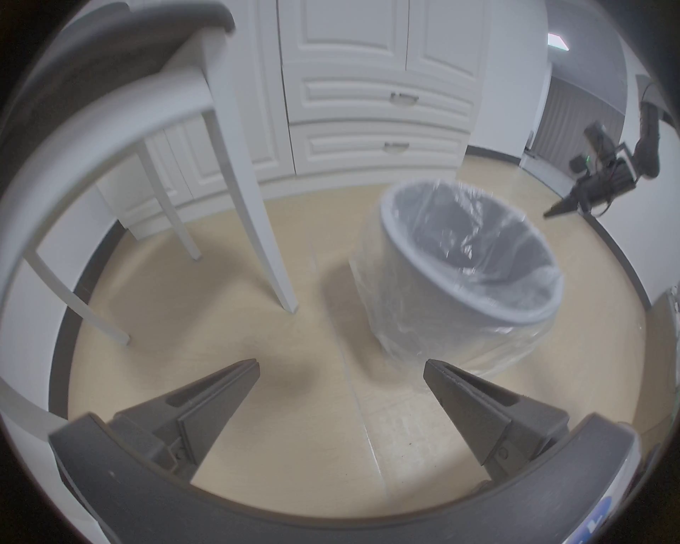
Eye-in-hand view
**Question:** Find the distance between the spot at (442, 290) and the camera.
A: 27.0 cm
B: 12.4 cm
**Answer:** B: 12.4 cm

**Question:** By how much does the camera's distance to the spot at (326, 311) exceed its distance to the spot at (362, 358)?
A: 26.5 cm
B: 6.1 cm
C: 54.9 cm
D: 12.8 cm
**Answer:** B: 6.1 cm

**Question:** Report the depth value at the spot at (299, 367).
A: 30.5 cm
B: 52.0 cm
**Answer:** A: 30.5 cm

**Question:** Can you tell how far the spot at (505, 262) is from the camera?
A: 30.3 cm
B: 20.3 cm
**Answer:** B: 20.3 cm

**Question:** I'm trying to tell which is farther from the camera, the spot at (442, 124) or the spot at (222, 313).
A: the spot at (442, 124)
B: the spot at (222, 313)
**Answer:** A: the spot at (442, 124)

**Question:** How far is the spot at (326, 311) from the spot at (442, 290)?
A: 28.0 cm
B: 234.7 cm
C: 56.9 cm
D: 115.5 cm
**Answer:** A: 28.0 cm

